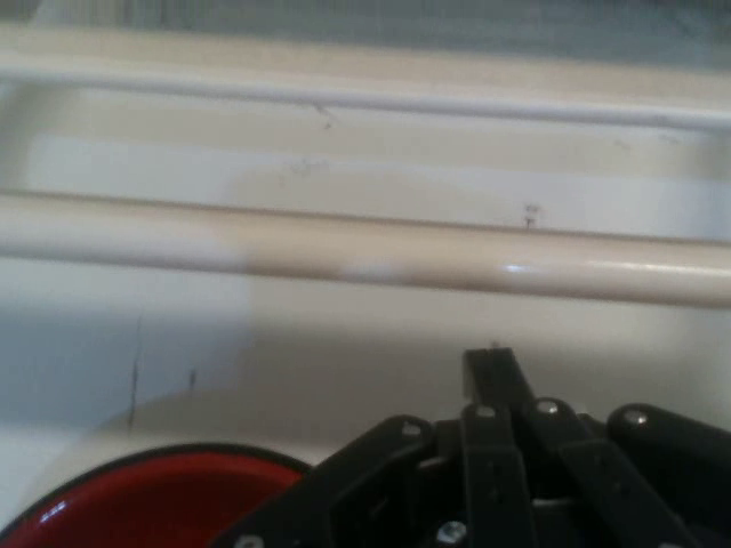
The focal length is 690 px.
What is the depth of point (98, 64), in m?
0.167
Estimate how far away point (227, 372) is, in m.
0.293
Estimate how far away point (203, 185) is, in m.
0.339
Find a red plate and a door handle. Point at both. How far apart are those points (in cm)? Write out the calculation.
Red plate: at (161, 502), depth ≈ 22.5 cm
Door handle: at (366, 244), depth ≈ 17.1 cm
Gap across the image ≈ 10.5 cm
Depth gap = 22.5 - 17.1 = 5.4 cm
Distance = sqrt(gap across the image^2 + depth gap^2) = sqrt(10.5^2 + 5.4^2) = 11.8 cm
